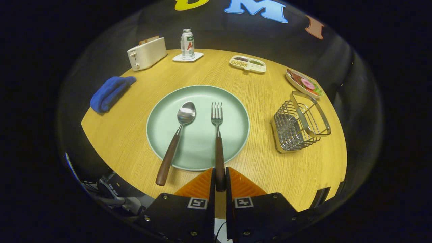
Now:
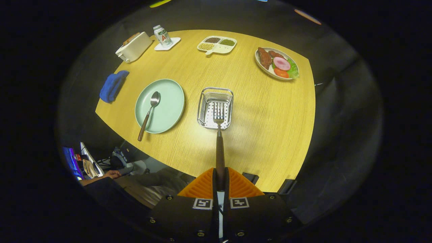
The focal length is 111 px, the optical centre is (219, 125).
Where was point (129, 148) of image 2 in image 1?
[120, 183]
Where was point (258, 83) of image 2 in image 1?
[302, 101]
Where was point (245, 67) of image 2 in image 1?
[285, 86]
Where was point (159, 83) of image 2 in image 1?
[191, 91]
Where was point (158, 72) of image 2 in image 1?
[183, 82]
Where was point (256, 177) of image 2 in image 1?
[328, 191]
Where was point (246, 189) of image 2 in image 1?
on the gripper
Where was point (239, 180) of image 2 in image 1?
on the gripper
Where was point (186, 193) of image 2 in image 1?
on the gripper
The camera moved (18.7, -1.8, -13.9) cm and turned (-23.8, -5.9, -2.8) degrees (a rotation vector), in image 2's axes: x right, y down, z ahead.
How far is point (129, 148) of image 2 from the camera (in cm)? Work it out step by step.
Same point in image 1: (120, 183)
Lens distortion: too large to triangulate
Depth by eye ~ 74.4 cm
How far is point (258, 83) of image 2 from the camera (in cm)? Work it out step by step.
Same point in image 1: (302, 101)
Lens distortion: too large to triangulate
Depth by eye ~ 34.4 cm
